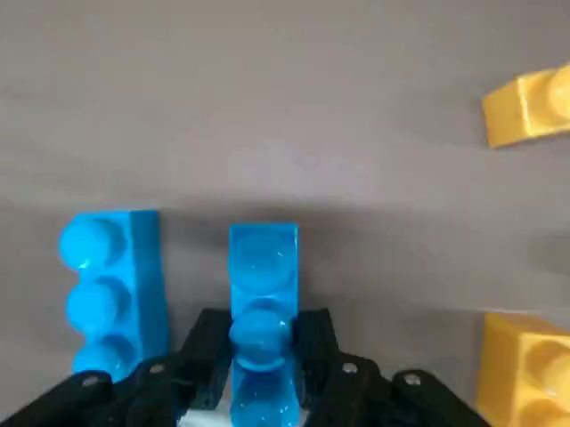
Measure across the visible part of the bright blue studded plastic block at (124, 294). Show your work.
Physical span ≈ 5.7 cm
Opposite edges: (67, 299), (164, 291)
Span in pixels = √((164 - 67)² + (299 - 291)²) = 97 px
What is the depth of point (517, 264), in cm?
21.5
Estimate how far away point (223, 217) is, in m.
0.220
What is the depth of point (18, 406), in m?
0.231
